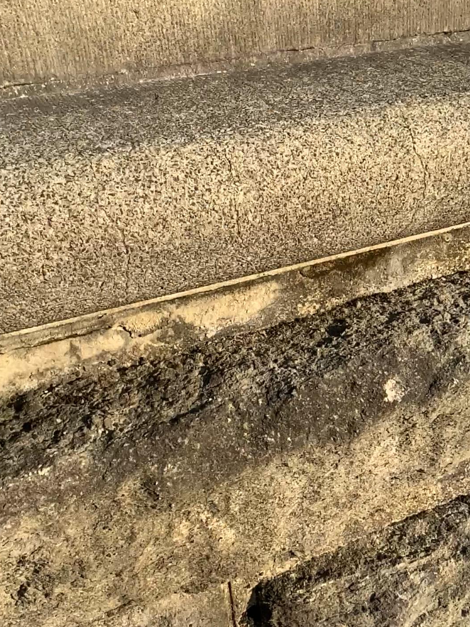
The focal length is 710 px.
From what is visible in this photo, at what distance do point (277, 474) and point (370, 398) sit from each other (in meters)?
0.14

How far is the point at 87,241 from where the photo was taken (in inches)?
23.9

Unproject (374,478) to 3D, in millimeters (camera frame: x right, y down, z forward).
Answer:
(178, 210, 893)

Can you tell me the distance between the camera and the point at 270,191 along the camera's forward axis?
658mm

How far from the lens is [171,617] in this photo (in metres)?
0.99

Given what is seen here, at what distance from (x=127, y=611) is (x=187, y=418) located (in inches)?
14.4

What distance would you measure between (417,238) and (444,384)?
207 mm

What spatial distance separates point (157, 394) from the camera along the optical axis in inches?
29.8

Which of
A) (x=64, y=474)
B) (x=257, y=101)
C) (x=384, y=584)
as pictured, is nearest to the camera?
(x=64, y=474)

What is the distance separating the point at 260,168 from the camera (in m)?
0.65

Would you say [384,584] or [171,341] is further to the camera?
[384,584]

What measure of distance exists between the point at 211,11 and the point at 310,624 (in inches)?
33.7

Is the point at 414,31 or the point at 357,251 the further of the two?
the point at 414,31

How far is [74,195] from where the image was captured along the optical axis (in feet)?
1.97

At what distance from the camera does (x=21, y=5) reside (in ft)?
2.46

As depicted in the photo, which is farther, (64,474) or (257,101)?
(257,101)

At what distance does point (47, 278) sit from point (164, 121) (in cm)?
20

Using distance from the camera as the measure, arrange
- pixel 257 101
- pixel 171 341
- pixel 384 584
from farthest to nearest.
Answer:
pixel 384 584 > pixel 171 341 > pixel 257 101

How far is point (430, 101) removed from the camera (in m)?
0.74

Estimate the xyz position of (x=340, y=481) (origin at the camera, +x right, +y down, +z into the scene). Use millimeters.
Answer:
(129, 205, 853)

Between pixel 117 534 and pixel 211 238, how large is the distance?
0.33 meters

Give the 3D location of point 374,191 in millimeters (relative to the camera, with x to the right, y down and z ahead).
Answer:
(138, -120, 702)

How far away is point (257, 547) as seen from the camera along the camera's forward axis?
87cm
